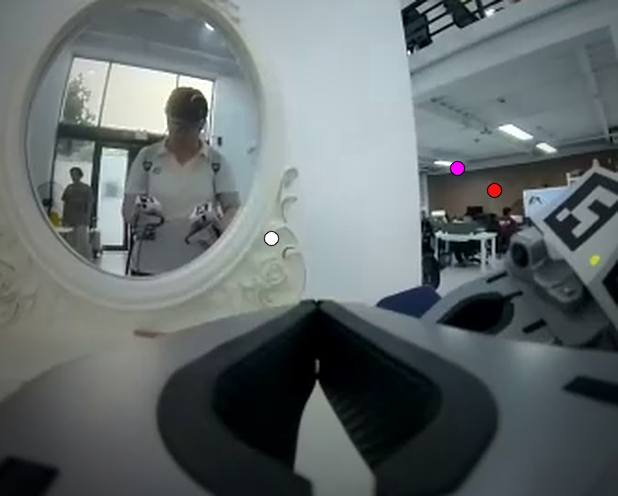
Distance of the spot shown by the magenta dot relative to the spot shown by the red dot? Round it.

My estimate is 90 centimetres.

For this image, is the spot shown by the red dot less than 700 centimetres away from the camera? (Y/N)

Y.

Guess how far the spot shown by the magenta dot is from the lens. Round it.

Around 530 centimetres.

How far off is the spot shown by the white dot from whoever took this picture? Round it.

It's 58 centimetres away.

